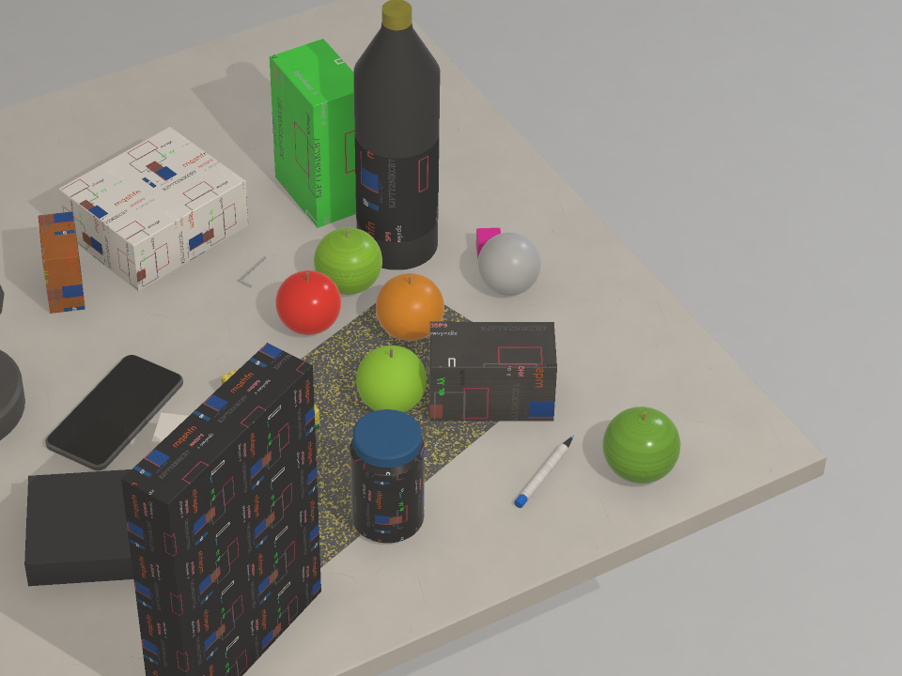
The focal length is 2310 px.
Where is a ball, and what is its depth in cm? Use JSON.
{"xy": [509, 264], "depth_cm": 240.0}
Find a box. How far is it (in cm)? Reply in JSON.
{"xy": [315, 130], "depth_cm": 242.6}
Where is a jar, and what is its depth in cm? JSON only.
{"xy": [387, 476], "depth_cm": 212.3}
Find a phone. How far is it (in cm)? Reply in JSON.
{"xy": [114, 412], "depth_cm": 230.3}
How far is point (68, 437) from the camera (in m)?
2.277
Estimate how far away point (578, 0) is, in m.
4.000
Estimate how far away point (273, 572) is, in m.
2.045
